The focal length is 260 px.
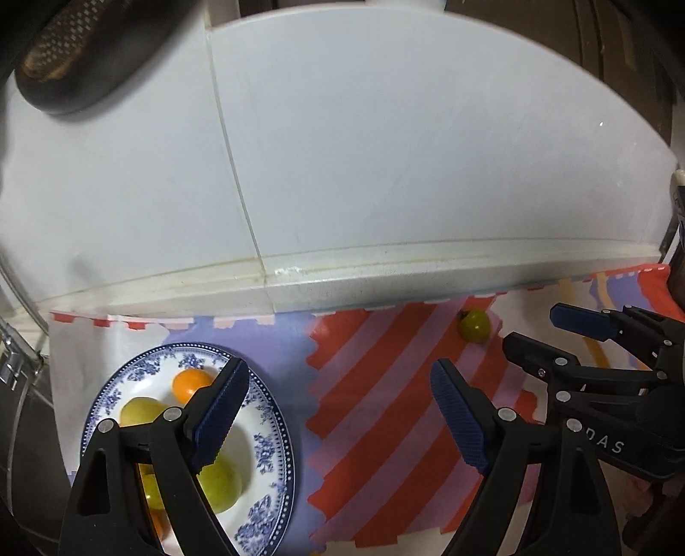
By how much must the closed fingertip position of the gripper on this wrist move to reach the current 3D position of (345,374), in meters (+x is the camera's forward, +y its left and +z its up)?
(0.051, -0.005, -0.025)

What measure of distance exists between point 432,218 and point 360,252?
6.9 centimetres

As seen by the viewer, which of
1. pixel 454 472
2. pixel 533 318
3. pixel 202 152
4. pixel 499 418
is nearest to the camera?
pixel 499 418

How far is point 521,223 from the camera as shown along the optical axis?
217 mm

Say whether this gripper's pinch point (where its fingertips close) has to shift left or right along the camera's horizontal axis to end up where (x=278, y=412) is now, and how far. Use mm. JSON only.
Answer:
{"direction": "left", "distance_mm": 40}

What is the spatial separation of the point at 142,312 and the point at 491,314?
34.1 cm

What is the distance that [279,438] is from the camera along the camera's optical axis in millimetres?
143

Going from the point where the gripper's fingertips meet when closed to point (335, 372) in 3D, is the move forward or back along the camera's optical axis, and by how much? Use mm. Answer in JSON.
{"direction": "forward", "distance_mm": 54}

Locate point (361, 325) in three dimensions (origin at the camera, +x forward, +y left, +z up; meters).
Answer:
(0.211, -0.018, -0.028)

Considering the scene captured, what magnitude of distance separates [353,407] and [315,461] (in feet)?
0.146

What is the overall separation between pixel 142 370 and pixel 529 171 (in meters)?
0.404

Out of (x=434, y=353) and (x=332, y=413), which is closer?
(x=332, y=413)

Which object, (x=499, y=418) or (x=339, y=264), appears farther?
(x=339, y=264)

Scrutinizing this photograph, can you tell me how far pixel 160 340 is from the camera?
8.25 inches

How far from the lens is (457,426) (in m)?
0.078

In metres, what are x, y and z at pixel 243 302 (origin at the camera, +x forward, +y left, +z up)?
(0.225, 0.086, -0.010)

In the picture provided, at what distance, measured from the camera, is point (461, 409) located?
77mm

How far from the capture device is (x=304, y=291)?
22.0cm

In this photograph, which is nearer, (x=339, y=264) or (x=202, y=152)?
(x=202, y=152)

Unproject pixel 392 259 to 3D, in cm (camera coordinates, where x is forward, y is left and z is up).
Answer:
(21.8, -4.5, 2.6)

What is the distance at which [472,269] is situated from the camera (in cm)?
21.5

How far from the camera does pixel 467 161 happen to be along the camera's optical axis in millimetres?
173

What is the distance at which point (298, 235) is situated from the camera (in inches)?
8.22

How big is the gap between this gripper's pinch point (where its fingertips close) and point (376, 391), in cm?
5.7

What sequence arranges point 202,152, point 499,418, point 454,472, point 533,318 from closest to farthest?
point 499,418
point 454,472
point 202,152
point 533,318

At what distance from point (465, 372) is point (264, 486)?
15.5cm

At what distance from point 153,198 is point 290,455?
214 millimetres
